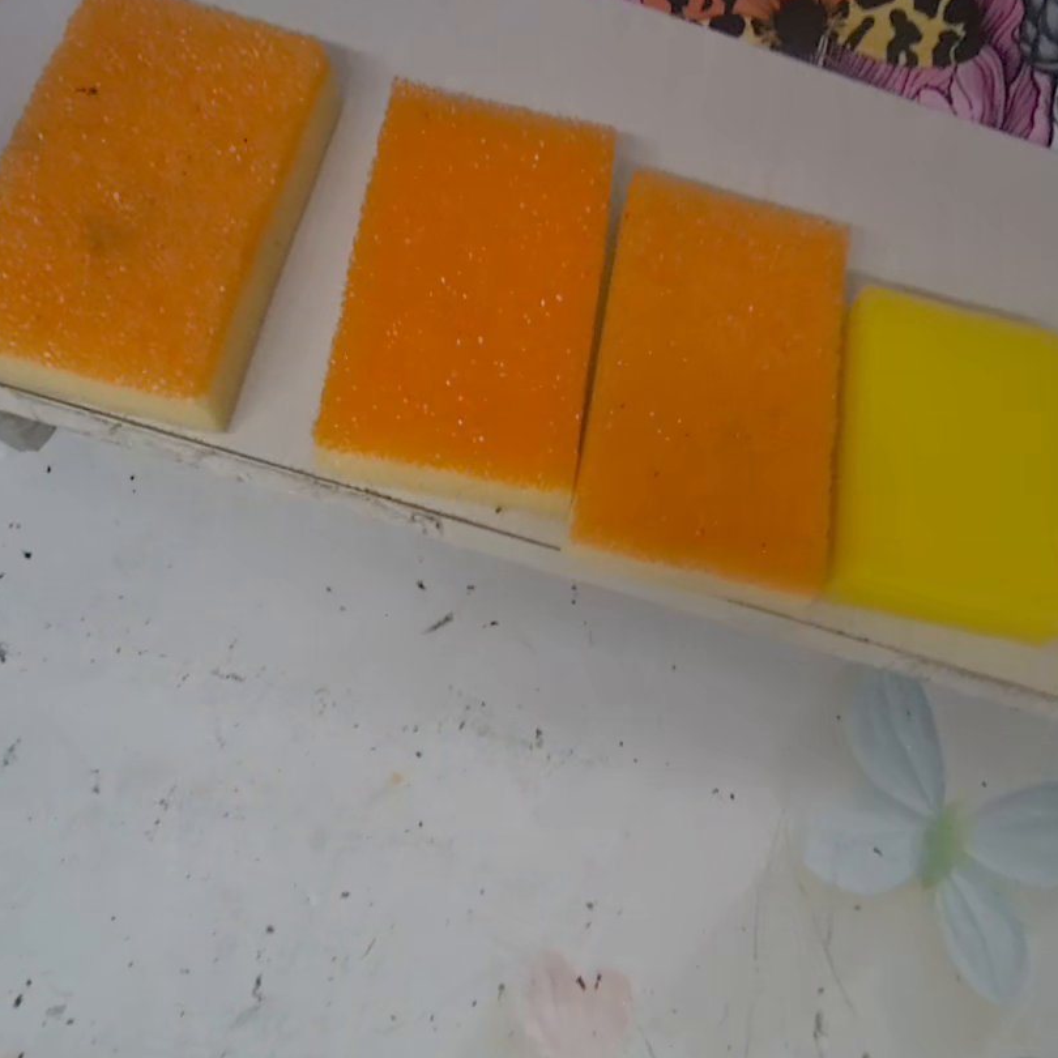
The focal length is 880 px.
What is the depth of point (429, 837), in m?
0.281
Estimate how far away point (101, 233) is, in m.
0.227
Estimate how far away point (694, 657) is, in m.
0.314
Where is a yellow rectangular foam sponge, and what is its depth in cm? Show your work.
Position in the image: (105, 293)
Edge pixels: (67, 400), (205, 7)
Span in pixels = √((205 - 67)² + (400 - 7)²) = 417 px
Real span ≈ 11.6 cm
Distance = focal length · real span / span in pixels = 880 · 11.6 / 417 = 24.5 cm
